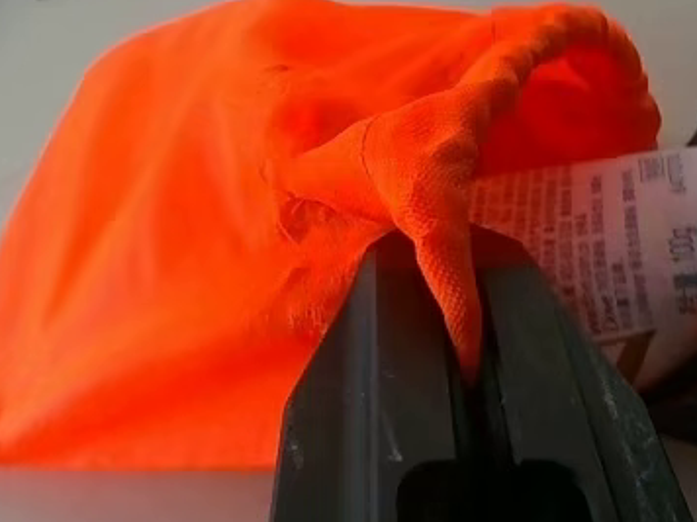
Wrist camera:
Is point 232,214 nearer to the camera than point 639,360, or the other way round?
It's point 639,360.
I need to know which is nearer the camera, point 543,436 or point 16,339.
Point 543,436 is closer to the camera.
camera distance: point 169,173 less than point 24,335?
Yes
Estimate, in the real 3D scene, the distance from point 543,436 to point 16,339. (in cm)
That's roughly 15.0 cm.
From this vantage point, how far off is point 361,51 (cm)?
Somewhere near 14.6 cm.
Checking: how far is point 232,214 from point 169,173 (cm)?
Just about 2.5 cm.
